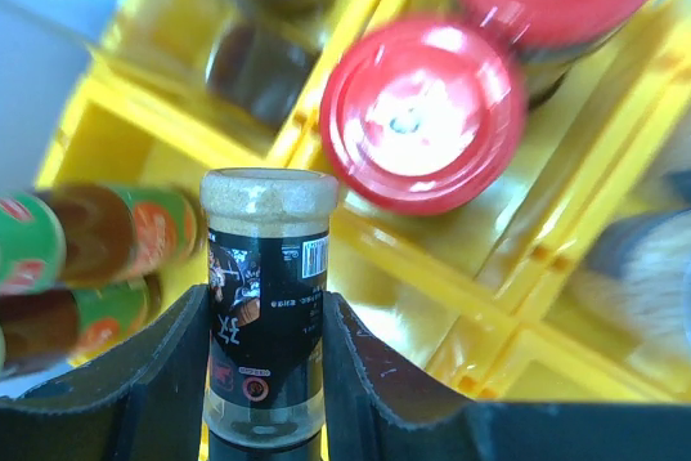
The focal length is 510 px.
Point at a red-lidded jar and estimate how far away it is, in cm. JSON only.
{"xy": [422, 112], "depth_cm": 16.3}
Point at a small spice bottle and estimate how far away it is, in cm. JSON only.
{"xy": [265, 361], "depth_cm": 13.8}
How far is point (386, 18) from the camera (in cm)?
22.2
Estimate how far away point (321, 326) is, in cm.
14.7
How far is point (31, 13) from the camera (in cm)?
30.6
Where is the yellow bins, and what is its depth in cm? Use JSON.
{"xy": [421, 274], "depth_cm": 21.9}
